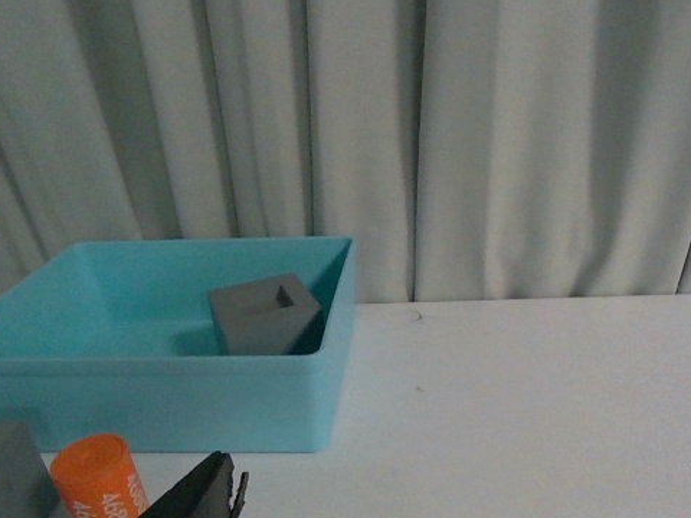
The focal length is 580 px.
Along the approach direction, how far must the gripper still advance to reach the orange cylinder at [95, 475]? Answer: around 18.7 centimeters
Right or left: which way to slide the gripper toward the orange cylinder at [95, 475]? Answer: left
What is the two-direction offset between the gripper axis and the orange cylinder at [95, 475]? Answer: left by 19.7 centimeters; down by 19.0 centimeters
